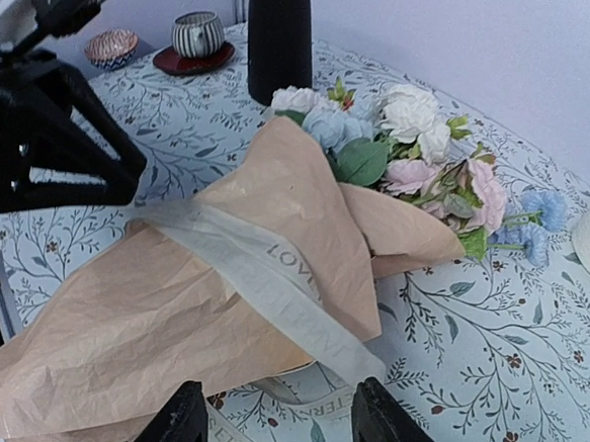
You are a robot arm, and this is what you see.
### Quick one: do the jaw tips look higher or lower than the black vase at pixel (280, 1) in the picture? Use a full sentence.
In the picture, the jaw tips appear lower than the black vase at pixel (280, 1).

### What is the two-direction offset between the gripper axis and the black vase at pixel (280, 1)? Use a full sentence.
The alignment correction needed for the black vase at pixel (280, 1) in the end effector's frame is 0.8 cm to the right and 17.5 cm up.

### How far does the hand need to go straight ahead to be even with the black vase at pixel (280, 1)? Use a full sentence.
In the gripper's forward direction, the gap from the tips to the black vase at pixel (280, 1) measures 38.5 cm.

